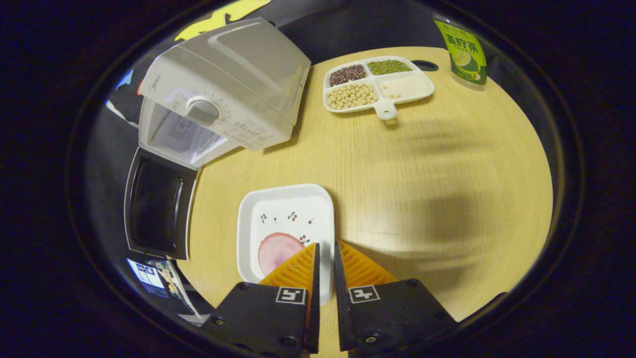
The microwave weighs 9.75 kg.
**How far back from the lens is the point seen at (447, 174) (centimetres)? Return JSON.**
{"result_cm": 11.5}

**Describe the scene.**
A gripper with orange fingers reaches over a light wooden table, toward a white dish holding a pink round item. A white microwave stands on the left, with a divided tray of beans and grains at the back. A green packet lies near the table's far right edge.

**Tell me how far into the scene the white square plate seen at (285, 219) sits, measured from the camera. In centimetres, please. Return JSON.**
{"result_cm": 18.1}

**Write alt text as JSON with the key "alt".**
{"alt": "Fisheye view of a gripper above a wooden table with a microwave, a white dish and a divided tray of beans"}

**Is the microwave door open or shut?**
The microwave door is open.

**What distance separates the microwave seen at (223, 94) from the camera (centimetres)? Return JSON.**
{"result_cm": 11.3}

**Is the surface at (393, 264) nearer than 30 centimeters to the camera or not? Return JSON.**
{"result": true}

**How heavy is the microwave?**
The microwave weighs 9.75 kg.

